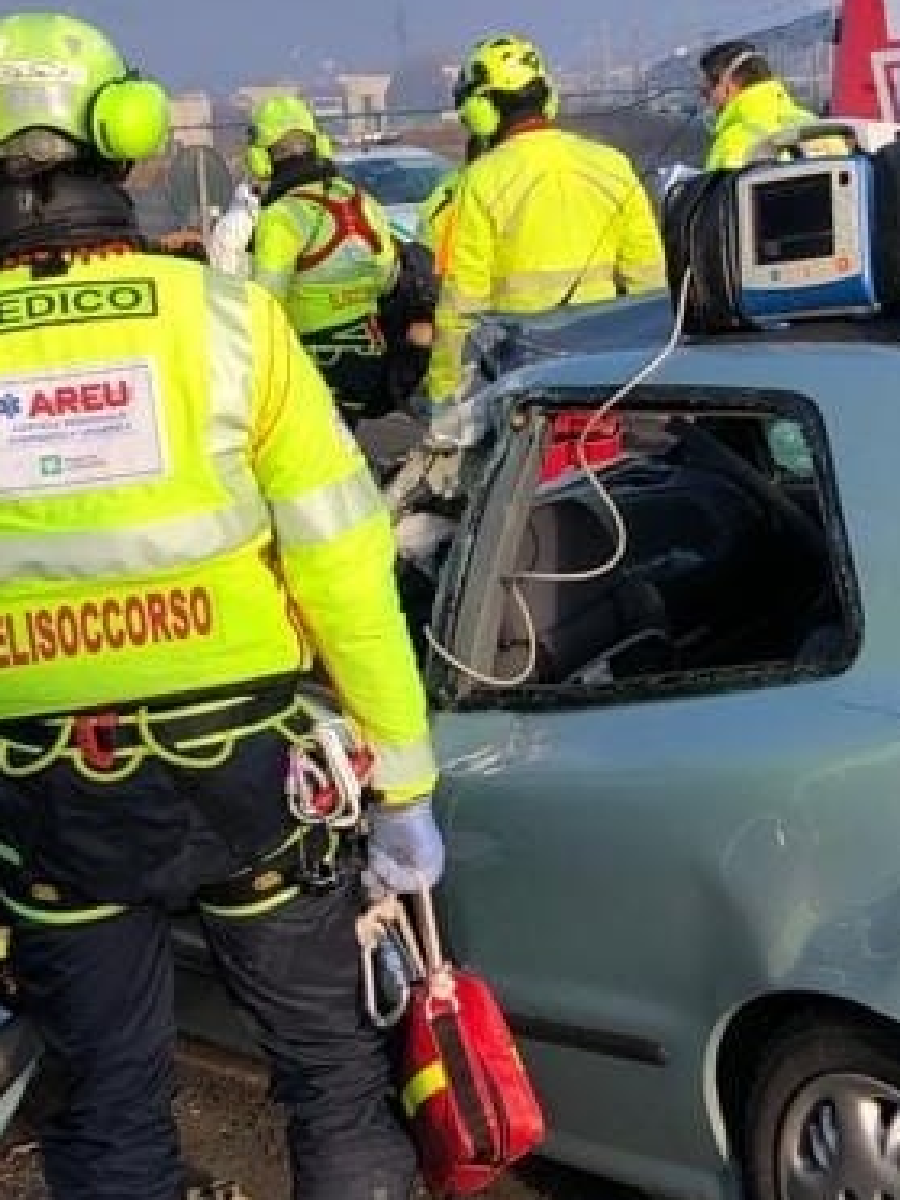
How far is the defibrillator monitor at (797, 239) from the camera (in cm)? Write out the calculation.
Edges: (788, 157), (788, 322)
True size ≈ 23.8 cm
Size in the image = 322 − 157 = 165 px
Focal length ≈ 2220 px
Distance = focal length × true size ÷ size in the image = 2220 × 23.8 ÷ 165 = 320.2 cm
